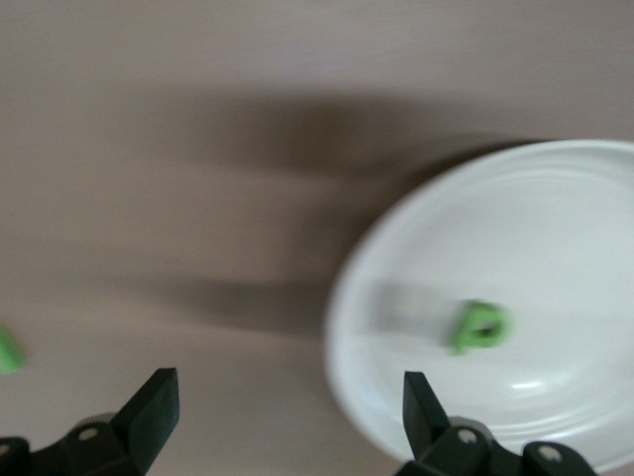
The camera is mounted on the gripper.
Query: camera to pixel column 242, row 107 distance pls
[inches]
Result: 7.0 inches.
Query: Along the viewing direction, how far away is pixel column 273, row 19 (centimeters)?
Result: 16.2 centimeters.
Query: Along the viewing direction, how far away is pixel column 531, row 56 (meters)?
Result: 0.160 meters.
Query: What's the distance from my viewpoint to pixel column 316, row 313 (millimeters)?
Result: 216 millimeters.
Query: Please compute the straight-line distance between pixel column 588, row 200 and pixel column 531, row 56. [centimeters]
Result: 7.1 centimeters.
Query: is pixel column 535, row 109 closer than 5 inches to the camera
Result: Nope.
